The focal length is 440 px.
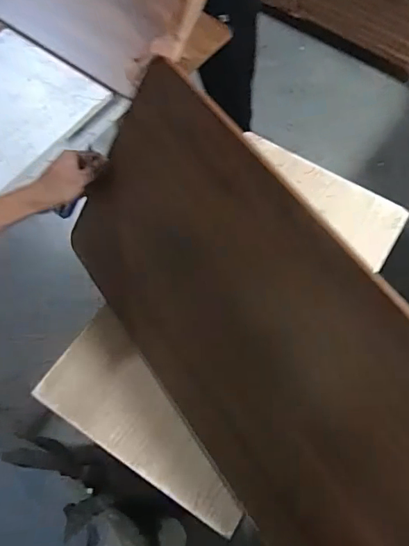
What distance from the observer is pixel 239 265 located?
586 mm

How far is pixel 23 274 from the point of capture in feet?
6.034

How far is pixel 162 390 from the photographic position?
2.369 ft

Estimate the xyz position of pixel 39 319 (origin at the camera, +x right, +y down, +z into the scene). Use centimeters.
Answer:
(-65.0, 18.3, 182.9)

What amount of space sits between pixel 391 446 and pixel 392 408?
4.3 centimetres

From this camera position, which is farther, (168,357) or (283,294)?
(168,357)

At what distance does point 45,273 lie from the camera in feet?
6.057

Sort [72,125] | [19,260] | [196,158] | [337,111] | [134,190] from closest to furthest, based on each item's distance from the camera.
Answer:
[196,158] → [134,190] → [72,125] → [19,260] → [337,111]

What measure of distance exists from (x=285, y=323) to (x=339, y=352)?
7.9 cm

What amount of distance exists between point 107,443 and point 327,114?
2.099m

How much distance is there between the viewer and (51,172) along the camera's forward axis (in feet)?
2.357

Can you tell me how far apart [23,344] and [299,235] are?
5.034 ft

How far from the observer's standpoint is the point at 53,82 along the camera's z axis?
4.007 feet

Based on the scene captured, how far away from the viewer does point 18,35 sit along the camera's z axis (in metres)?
1.281

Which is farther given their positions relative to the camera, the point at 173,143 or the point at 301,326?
the point at 173,143

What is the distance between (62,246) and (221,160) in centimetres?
134.9

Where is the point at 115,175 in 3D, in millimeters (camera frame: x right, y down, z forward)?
(-137, -153, 708)

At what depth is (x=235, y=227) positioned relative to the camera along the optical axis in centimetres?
56.1

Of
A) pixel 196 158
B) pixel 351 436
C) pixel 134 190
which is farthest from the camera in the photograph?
pixel 134 190

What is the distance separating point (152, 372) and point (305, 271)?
12.44 inches

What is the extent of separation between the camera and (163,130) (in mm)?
642

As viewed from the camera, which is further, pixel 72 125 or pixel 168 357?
pixel 72 125

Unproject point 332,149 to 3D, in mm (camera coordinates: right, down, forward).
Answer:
(682, -656, 2292)
